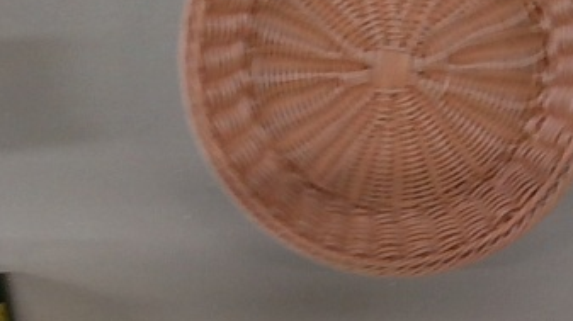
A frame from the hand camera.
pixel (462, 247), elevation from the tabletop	4.5cm.
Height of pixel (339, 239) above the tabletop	3.9cm.
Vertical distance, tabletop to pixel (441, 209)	2.0cm.
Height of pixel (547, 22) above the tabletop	2.0cm.
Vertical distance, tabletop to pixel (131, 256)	0.0cm.
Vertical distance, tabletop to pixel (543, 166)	4.4cm.
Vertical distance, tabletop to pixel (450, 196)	1.6cm.
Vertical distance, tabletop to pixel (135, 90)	0.0cm.
